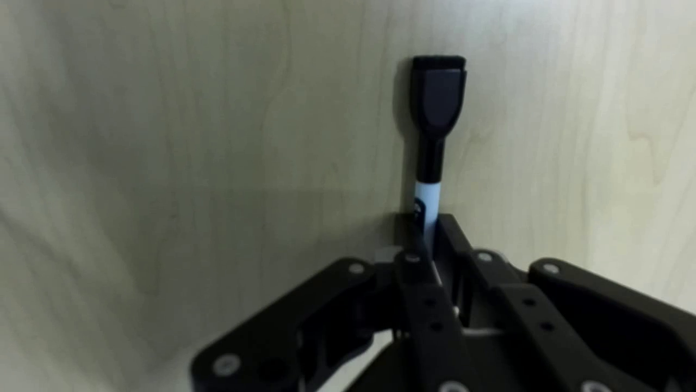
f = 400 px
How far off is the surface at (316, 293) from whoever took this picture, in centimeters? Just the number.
10.7

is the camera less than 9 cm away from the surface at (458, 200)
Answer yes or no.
no

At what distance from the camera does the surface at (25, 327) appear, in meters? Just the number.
0.165

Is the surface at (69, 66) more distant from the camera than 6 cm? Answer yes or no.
yes

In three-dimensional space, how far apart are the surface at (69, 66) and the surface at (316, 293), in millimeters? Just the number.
109

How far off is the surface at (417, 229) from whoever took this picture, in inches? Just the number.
6.0

